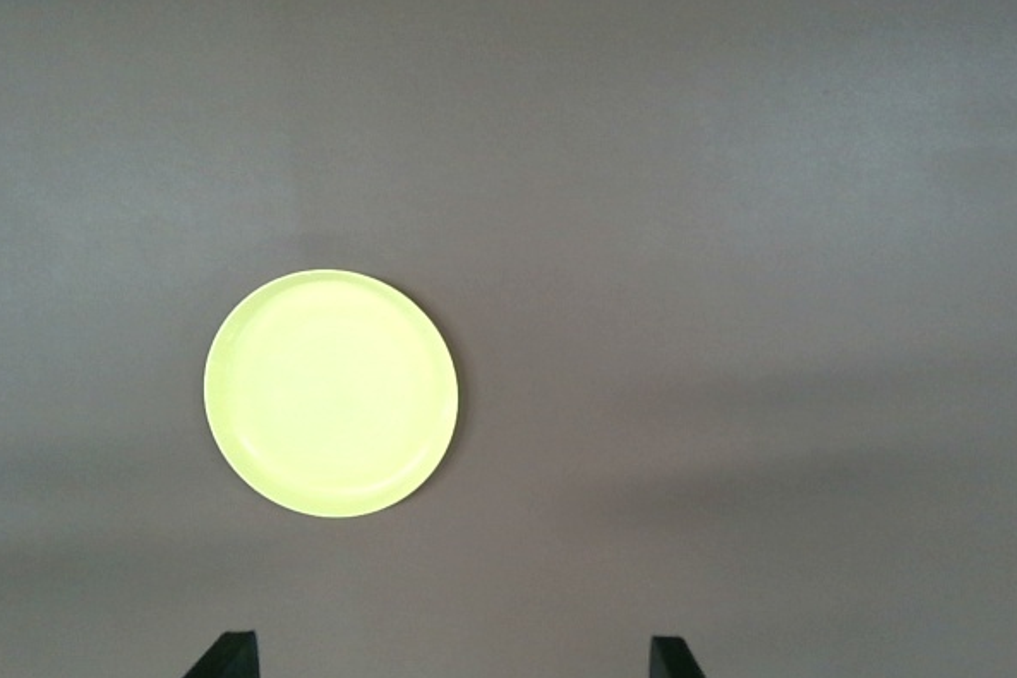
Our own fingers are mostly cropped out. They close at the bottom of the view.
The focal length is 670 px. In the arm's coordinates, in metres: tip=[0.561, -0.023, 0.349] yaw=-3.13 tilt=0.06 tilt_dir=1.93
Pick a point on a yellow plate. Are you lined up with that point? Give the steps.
Yellow plate: pixel (331, 390)
Going straight down, the gripper lands at: (476, 410)
Offset right in the picture ≈ -0.109 m
Offset up in the picture ≈ 0.018 m
Picture right, in the arm's axes = (cos(yaw), sin(yaw)) = (cos(-3.13), sin(-3.13)) = (-1.000, -0.012)
Picture up, in the arm's axes = (-sin(yaw), cos(yaw)) = (0.012, -1.000)
Move = offset right × picture right + offset up × picture up = -0.109 × (-1.000, -0.012) + 0.018 × (0.012, -1.000) = (0.109, -0.017) m
New position = tip + move = (0.561, -0.023) + (0.109, -0.017) = (0.670, -0.040) m
Distance to move = √(0.109² + (-0.017)²) = 0.110 m
Lined up (within 0.02 m)? 0.110 ≥ 0.02, so no
